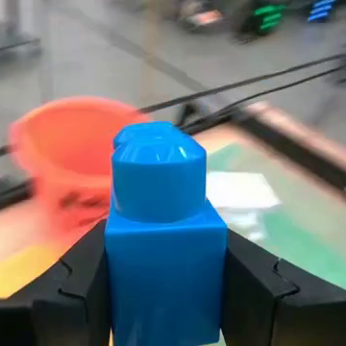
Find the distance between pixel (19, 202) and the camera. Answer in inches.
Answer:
It's roughly 16.5 in from the lens.
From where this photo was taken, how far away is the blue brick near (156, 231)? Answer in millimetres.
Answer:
Its depth is about 80 mm.
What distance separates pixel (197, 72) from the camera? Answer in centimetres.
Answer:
The camera is 320.6 cm from pixel (197, 72).
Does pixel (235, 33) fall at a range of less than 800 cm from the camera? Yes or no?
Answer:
Yes.
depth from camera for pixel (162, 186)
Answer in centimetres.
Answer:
Looks like 8.0 cm.
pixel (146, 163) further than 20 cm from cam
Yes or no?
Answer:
No.
